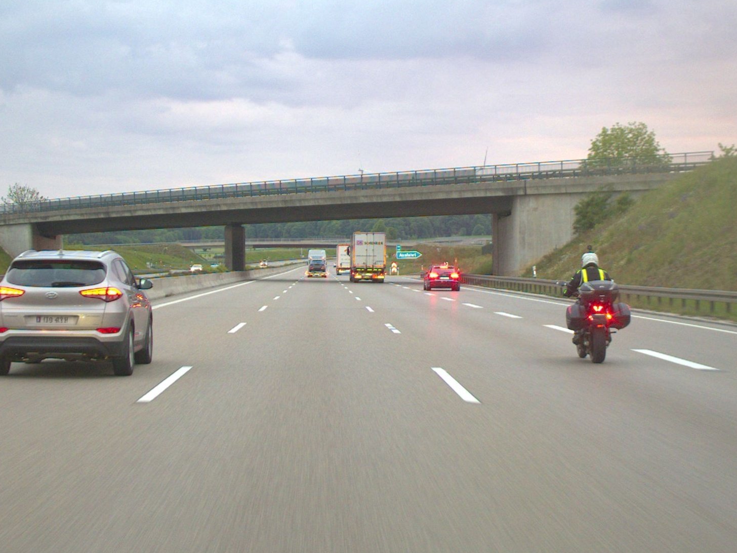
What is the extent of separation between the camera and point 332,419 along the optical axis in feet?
57.1

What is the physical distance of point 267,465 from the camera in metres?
13.5

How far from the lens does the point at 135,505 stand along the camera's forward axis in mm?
11259

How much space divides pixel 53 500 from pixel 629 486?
158 inches

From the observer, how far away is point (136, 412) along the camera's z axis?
59.6 ft

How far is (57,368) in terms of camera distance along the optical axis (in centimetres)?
1960

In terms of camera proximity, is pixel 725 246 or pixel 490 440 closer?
pixel 490 440

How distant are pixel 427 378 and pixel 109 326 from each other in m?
5.45

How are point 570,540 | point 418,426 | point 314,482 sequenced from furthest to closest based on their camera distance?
point 418,426, point 314,482, point 570,540

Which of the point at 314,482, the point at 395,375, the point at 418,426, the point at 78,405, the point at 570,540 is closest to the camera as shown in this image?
the point at 570,540

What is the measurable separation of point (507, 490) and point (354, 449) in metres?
2.79

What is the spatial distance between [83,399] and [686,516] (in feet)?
34.1

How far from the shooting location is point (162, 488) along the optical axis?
12.0 metres

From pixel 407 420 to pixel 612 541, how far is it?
7.58 metres

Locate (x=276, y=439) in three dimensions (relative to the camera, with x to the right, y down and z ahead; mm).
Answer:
(-823, 1436, 15411)

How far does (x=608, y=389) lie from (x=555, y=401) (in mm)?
2433

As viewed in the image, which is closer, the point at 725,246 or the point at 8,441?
the point at 8,441

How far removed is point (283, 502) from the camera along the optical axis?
11427 millimetres

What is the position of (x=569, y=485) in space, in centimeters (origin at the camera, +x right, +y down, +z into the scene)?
(143, 148, 1236)

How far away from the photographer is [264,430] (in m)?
16.2

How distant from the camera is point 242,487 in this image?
39.9ft

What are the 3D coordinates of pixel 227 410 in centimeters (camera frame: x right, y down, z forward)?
(-150, 142, 1837)

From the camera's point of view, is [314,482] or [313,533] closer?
[313,533]
